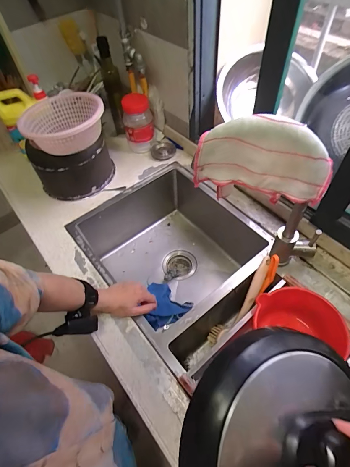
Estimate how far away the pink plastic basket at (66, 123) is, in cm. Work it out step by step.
Edge pixels: (17, 125), (101, 124)
Real size ≈ 21.3 cm
Apparent size = √((101 − 17)² + (125 − 124)²) = 84 px
Focal length ≈ 280 px
Distance from the camera = focal length × real size ÷ apparent size = 280 × 21.3 ÷ 84 = 71.0 cm
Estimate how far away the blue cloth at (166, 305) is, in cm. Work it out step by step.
Edge pixels: (144, 316), (192, 304)
Real size ≈ 14.2 cm
Apparent size = √((192 − 144)² + (316 − 304)²) = 49 px
Distance from the camera = focal length × real size ÷ apparent size = 280 × 14.2 ÷ 49 = 81.1 cm
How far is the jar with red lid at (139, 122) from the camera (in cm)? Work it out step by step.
Edge pixels: (133, 92), (143, 152)
Real size ≈ 19.2 cm
Apparent size = √((143 − 133)² + (152 − 92)²) = 61 px
Distance from the camera = focal length × real size ÷ apparent size = 280 × 19.2 ÷ 61 = 88.1 cm
